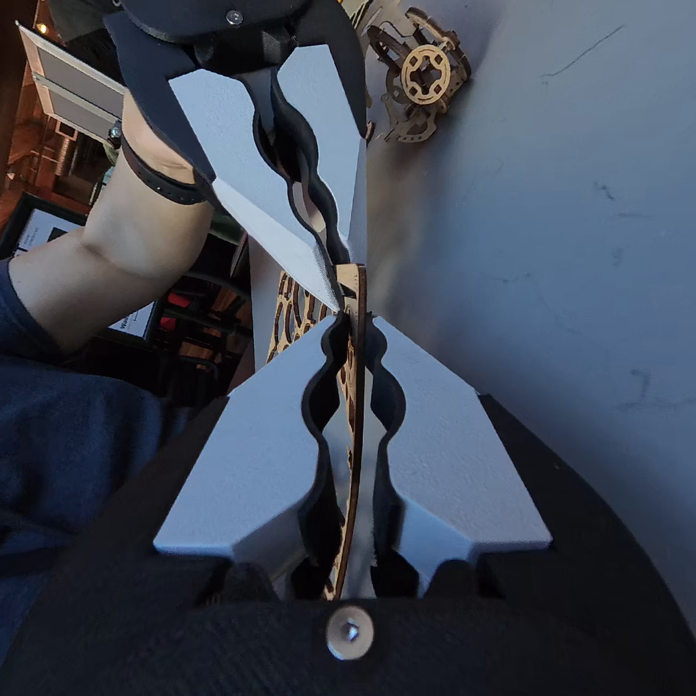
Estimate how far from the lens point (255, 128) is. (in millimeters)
152

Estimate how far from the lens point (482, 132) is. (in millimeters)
178

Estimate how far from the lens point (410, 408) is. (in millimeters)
90

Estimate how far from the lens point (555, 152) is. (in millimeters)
139

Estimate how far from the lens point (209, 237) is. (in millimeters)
1369

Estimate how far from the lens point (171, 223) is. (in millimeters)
359

